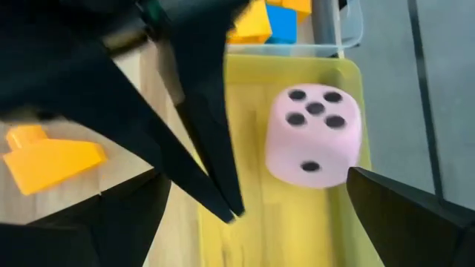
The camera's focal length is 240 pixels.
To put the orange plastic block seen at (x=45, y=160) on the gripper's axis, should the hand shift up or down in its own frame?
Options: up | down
down
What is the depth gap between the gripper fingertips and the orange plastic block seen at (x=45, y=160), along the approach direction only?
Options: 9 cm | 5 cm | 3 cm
9 cm
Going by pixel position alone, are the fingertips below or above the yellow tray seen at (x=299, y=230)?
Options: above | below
above
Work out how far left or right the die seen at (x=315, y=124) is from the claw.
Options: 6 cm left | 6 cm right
6 cm right
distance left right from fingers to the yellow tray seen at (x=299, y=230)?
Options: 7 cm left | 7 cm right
7 cm right
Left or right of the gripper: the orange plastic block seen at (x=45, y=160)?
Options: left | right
left
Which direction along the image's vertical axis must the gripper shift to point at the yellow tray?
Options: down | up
down
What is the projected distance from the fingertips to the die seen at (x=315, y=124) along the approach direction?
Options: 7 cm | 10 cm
10 cm
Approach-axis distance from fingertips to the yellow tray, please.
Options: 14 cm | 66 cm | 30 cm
14 cm
